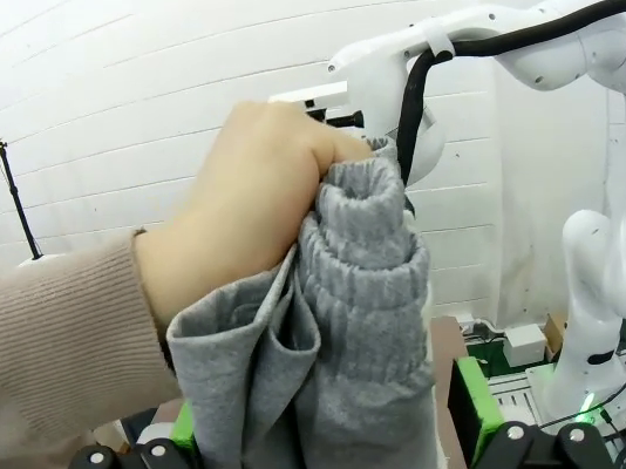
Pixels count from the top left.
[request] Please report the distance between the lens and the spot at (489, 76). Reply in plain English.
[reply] The spot at (489, 76) sits 1457 mm from the camera.
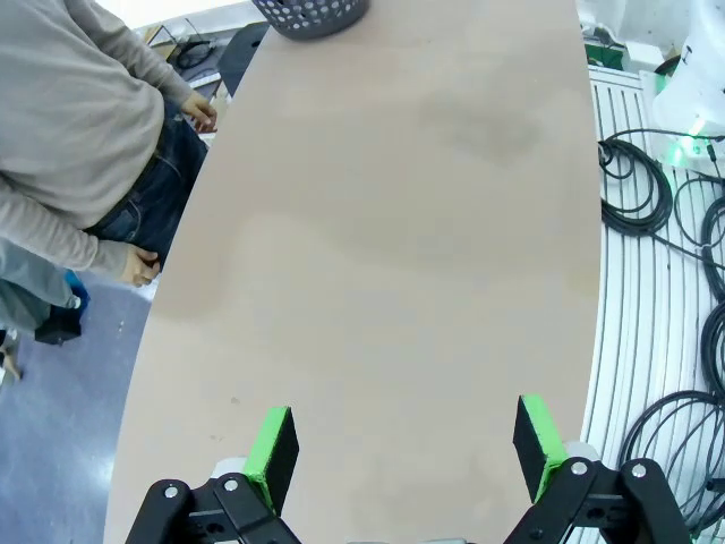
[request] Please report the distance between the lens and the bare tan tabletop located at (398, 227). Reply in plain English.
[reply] The bare tan tabletop located at (398, 227) sits 500 mm from the camera.
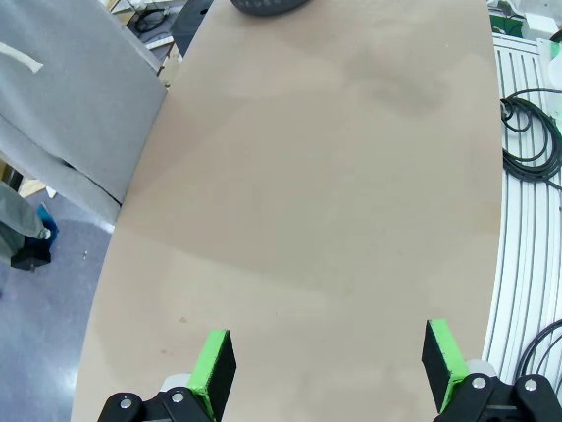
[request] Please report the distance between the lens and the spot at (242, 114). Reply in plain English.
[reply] The spot at (242, 114) sits 569 mm from the camera.
